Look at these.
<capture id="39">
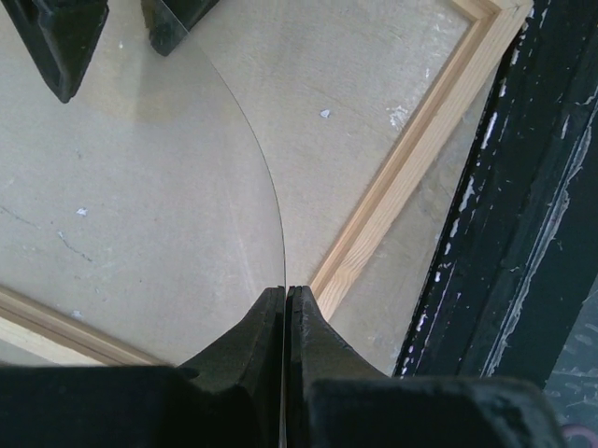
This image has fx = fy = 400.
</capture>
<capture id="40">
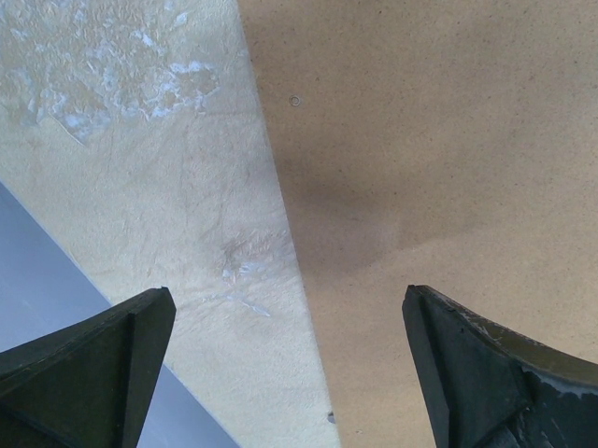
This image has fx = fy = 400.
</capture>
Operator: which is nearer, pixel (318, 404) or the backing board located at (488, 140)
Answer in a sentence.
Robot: The backing board located at (488, 140) sits closer.
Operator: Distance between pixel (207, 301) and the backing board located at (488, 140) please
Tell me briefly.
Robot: Just about 14.8 centimeters.
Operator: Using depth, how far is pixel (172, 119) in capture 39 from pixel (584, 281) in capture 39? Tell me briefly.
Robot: Around 29.7 centimeters, point to point.
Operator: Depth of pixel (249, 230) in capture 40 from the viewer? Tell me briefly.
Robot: Maybe 18.0 centimeters.
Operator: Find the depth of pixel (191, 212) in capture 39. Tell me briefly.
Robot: Looks like 25.8 centimeters.
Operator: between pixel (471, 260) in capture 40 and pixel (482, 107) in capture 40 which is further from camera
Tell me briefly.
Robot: Pixel (471, 260) in capture 40.
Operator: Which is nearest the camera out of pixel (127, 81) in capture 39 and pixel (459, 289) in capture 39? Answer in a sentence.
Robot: Pixel (127, 81) in capture 39 is nearer.
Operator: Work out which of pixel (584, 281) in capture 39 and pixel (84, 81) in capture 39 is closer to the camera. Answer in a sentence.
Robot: That's pixel (84, 81) in capture 39.
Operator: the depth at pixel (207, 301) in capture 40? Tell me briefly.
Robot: Maybe 20.6 centimeters.
